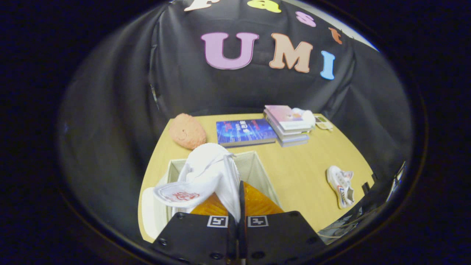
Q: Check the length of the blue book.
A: 26.1 centimetres.
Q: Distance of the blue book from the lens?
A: 53.2 centimetres.
